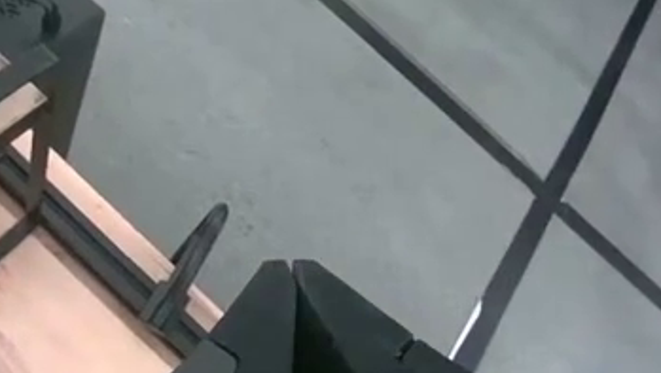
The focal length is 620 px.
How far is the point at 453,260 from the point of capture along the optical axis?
5.511ft

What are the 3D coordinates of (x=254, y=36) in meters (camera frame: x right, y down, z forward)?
(-0.212, -0.414, 1.692)

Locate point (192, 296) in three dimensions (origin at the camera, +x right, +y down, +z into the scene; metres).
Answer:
(-0.092, 0.073, 0.403)

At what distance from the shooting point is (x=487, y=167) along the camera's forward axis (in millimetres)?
1893

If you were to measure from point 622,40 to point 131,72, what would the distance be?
6.366 feet

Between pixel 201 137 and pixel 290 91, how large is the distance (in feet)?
1.019

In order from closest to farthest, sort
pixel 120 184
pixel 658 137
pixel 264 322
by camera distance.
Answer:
pixel 264 322
pixel 120 184
pixel 658 137

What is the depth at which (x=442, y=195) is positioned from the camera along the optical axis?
5.772 ft

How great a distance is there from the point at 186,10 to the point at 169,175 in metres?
0.509

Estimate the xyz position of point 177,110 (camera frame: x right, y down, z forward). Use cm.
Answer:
(-37.7, -18.6, 147.6)

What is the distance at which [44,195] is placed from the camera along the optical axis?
378 mm

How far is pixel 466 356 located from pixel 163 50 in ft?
3.507

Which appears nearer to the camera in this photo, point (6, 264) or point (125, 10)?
point (6, 264)

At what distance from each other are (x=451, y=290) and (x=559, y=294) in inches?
14.23

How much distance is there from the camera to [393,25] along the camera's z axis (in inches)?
77.85

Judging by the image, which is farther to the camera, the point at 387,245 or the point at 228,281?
the point at 387,245

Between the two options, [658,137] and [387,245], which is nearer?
[387,245]

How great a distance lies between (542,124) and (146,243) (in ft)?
6.160

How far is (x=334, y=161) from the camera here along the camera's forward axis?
1.634 m

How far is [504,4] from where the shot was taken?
2306 millimetres

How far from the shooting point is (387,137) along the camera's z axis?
1761 millimetres

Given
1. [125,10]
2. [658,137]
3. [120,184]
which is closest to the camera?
[120,184]

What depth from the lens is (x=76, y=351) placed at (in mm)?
362
